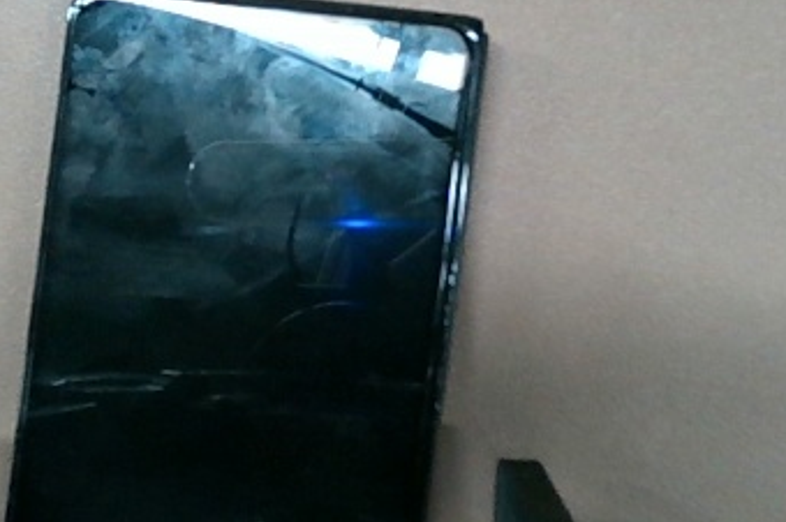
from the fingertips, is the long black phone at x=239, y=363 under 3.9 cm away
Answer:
Yes.
